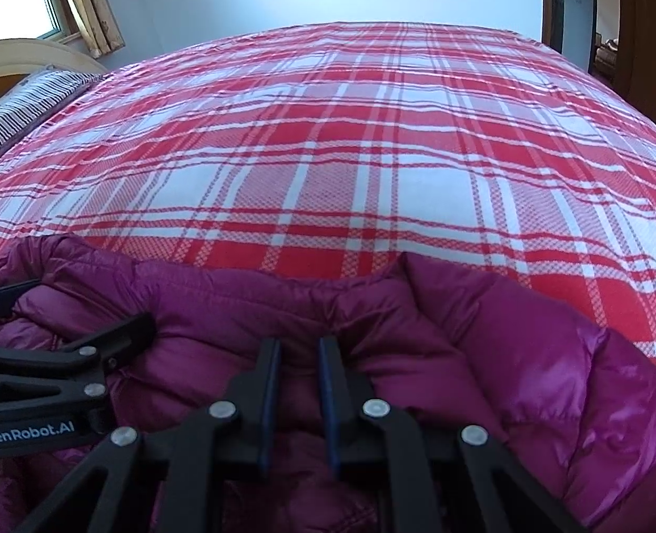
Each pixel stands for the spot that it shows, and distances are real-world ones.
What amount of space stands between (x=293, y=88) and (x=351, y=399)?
0.333 meters

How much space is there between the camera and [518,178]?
0.176m

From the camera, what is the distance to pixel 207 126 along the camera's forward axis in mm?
271

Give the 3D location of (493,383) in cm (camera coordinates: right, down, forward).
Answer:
(5.8, 4.0, 9.6)

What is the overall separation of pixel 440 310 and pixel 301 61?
44.8 centimetres

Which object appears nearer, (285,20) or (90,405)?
(90,405)

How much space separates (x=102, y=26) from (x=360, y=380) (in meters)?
1.934

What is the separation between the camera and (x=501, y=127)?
226 millimetres

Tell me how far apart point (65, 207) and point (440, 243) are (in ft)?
1.066

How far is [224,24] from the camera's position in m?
1.523

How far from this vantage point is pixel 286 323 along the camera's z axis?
0.125m

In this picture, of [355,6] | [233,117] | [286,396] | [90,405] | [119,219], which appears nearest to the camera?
[90,405]

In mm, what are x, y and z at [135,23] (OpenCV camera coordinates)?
(-1253, -1673, 1425)

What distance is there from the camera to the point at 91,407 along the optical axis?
0.072m

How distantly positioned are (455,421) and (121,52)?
2225 mm

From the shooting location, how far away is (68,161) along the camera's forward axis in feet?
1.052

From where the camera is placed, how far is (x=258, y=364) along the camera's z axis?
0.320 feet

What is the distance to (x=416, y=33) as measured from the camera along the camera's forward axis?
0.578 meters

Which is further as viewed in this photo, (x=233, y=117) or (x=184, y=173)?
(x=233, y=117)

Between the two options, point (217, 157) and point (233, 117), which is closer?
point (217, 157)

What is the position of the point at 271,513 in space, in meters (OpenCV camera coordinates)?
(-0.016, 0.077, 0.078)

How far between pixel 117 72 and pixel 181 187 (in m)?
1.331

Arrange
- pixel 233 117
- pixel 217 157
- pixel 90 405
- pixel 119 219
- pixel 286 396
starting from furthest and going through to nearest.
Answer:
pixel 233 117 → pixel 217 157 → pixel 119 219 → pixel 286 396 → pixel 90 405
